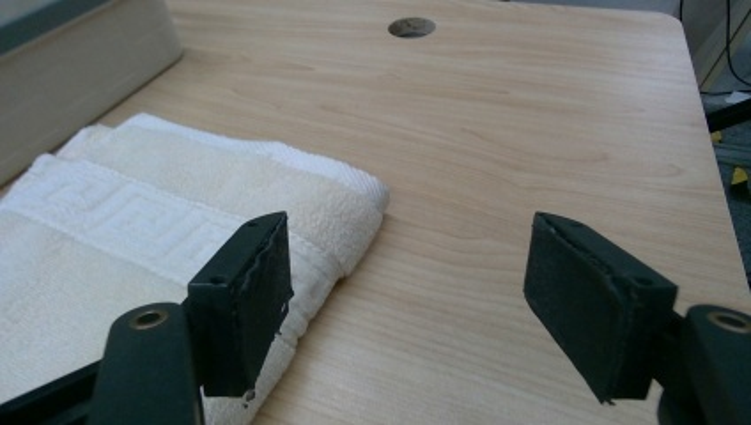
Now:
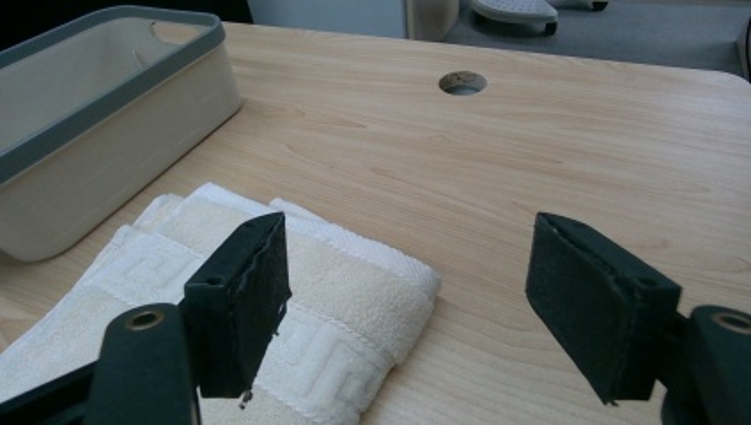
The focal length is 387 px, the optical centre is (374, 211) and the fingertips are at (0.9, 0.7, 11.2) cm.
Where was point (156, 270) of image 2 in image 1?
[82, 193]
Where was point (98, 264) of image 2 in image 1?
[14, 192]
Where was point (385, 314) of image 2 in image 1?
[330, 219]
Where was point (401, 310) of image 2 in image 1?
[347, 216]
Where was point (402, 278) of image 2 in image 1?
[348, 187]
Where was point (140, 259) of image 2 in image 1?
[63, 184]
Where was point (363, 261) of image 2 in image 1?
[307, 172]
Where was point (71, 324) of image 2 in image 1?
out of view
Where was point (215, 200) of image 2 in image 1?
[149, 128]
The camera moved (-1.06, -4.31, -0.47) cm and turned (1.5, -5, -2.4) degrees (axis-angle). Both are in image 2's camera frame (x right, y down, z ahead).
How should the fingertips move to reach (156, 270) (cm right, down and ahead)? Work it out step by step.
Match in image 1: (82, 193)
Lens distortion: small
Corrected for the turn = (82, 193) rotated by (-1.5, 5, 2.4) degrees = (133, 193)
Disparity in y = 193 - 270 = -77 px
Pixels from centre = 193 - 211 = -18 px
Depth = (focal length * move down - pixels from centre * move ahead) / disparity = (387 * (-4.31) - (-18) * (-0.47)) / (-77) = (-1667.97 - 8.46) / (-77) = -1676.43 / (-77) = 21.8 cm
Right of the camera = (x - centre x) * depth / focal length = (156 - 374) * 21.8 / 387 = -12.3 cm
Down from the camera = (y - centre y) * depth / focal length = (270 - 211) * 21.8 / 387 = 3.3 cm
Offset = (right, down, depth) - fingertips = (-12.3, 3.3, 21.8) - (0.9, 0.7, 11.2) = (-13.2, 2.6, 10.6) cm
Is that point where the fingertips would close? no
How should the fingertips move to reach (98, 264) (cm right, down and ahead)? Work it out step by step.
Match in image 1: (14, 192)
Lens distortion: small
Corrected for the turn = (14, 192) rotated by (-1.5, 5, 2.4) degrees = (74, 190)
Disparity in y = 190 - 264 = -74 px
Pixels from centre = 190 - 211 = -21 px
Depth = (focal length * move down - pixels from centre * move ahead) / disparity = (387 * (-4.31) - (-21) * (-0.47)) / (-74) = (-1667.97 - 9.87) / (-74) = -1677.84 / (-74) = 22.7 cm
Right of the camera: about -16.4 cm
Down from the camera: about 3.1 cm
Offset = (right, down, depth) - fingertips = (-16.4, 3.1, 22.7) - (0.9, 0.7, 11.2) = (-17.3, 2.4, 11.5) cm
Is that point where the fingertips would close? no
